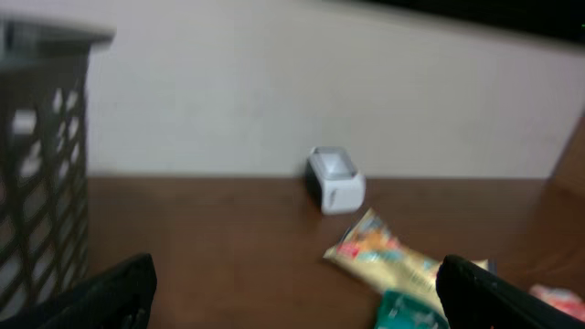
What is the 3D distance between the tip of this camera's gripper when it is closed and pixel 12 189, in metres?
0.17

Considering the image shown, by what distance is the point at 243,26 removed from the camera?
0.53m

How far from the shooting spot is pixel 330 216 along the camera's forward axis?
0.55 metres

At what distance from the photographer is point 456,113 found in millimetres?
722

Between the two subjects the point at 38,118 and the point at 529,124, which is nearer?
the point at 38,118

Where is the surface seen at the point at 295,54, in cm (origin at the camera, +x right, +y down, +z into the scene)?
(0.3, -21.4, 57.2)

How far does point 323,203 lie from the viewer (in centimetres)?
54.0

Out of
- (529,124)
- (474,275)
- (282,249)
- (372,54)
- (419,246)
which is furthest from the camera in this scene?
(529,124)

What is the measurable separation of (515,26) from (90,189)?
96.6 cm

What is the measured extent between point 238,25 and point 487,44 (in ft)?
1.82

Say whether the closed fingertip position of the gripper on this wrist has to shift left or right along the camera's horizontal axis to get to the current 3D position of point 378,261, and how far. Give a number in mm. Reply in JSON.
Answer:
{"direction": "right", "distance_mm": 112}

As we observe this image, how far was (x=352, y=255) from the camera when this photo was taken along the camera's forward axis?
15.66 inches

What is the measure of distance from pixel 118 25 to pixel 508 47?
0.81 m

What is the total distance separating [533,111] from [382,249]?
0.70m

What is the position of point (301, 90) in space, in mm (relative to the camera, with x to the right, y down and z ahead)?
(14, -153, 603)

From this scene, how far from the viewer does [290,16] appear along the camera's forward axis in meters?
0.54

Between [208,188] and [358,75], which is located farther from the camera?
[358,75]

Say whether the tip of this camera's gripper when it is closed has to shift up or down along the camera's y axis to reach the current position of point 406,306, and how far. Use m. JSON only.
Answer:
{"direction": "down", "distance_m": 0.125}

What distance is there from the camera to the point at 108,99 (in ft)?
1.72

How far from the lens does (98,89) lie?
514 mm

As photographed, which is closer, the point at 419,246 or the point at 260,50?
the point at 419,246

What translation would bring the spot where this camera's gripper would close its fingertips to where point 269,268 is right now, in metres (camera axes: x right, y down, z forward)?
(-0.033, 0.108, 0.312)

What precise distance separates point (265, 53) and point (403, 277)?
44.2 centimetres

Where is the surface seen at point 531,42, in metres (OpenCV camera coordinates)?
(0.557, -0.288, 0.688)

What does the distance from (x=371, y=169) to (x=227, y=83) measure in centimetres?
39.3

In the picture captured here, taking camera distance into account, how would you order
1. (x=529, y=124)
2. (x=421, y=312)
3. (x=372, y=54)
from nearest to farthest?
(x=421, y=312)
(x=372, y=54)
(x=529, y=124)

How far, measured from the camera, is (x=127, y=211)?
0.48 meters
